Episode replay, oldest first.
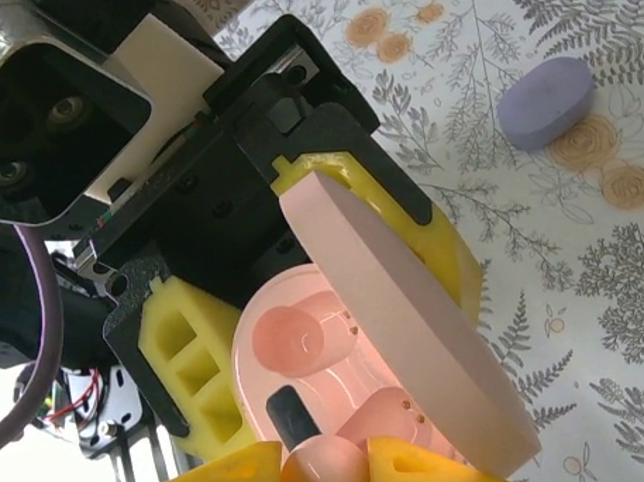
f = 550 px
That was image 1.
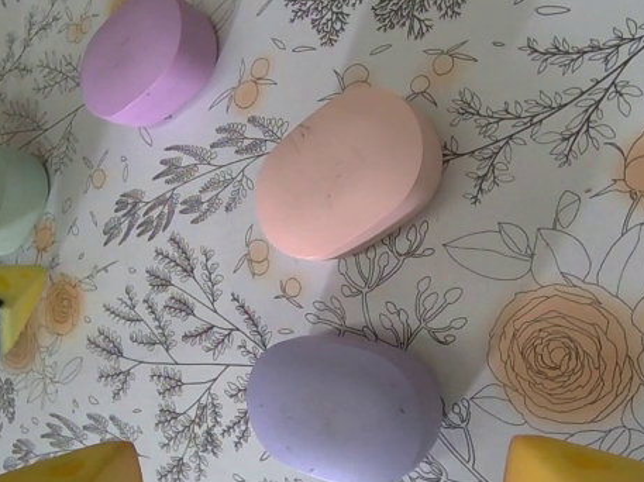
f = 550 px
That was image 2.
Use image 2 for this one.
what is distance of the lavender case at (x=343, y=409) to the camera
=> The depth is 15.4 centimeters.
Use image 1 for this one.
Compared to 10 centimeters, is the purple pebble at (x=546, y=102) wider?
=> No.
